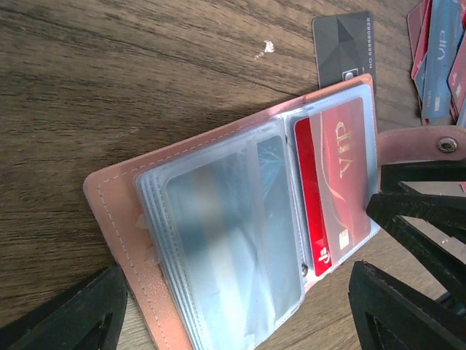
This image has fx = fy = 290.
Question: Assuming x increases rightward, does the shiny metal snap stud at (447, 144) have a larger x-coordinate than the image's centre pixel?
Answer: yes

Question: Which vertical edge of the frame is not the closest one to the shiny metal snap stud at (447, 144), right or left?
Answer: left

